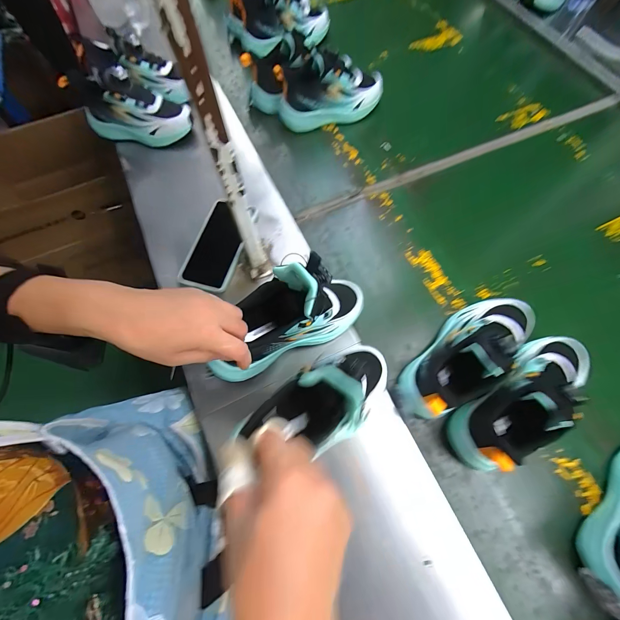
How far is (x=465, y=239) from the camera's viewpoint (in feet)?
2.129

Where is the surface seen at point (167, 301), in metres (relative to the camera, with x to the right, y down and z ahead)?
(-0.125, -0.007, 0.251)

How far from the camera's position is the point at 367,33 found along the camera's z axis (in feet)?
2.957

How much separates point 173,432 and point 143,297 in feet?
0.730

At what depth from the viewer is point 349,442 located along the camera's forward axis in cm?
37.3

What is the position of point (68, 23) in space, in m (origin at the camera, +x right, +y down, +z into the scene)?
(-0.604, -0.719, 0.716)

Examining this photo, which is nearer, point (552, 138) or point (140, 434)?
point (140, 434)

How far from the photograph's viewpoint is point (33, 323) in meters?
0.219

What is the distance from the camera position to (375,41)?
0.934 meters

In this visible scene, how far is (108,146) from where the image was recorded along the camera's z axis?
3.206 feet

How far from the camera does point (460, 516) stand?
34.7 cm

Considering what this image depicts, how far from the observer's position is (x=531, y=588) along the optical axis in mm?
326

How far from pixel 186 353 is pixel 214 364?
0.071 metres

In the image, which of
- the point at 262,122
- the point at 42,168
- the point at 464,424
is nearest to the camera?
the point at 464,424

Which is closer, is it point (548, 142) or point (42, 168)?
point (548, 142)

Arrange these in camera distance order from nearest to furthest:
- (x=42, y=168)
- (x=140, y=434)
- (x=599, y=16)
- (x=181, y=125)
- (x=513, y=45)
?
(x=140, y=434), (x=181, y=125), (x=513, y=45), (x=42, y=168), (x=599, y=16)

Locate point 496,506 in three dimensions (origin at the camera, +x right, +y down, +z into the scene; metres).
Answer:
(0.231, 0.243, 0.353)

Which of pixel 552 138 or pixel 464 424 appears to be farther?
pixel 552 138

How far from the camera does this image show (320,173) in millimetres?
559

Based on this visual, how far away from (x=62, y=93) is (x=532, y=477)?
1.750 meters

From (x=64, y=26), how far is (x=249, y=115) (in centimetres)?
60.0

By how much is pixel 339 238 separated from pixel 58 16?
951mm

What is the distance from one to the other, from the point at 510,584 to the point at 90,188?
1.162m
